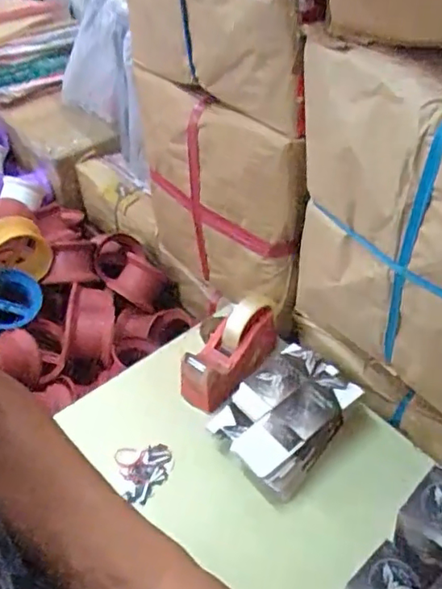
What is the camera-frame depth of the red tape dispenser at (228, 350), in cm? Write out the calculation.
Edges: (273, 309), (184, 399)
True size across the line of sight ≈ 18.2 cm
Size in the image = √((273 − 184)² + (399 − 309)²) = 127 px
Focal length ≈ 550 px
Depth = focal length × true size ÷ size in the image = 550 × 18.2 ÷ 127 = 78.8 cm
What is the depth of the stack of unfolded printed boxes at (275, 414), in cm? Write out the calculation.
Edges: (339, 372), (245, 476)
True size across the line of sight ≈ 18.1 cm
Size in the image = √((339 − 245)² + (476 − 372)²) = 140 px
Depth = focal length × true size ÷ size in the image = 550 × 18.1 ÷ 140 = 71.1 cm
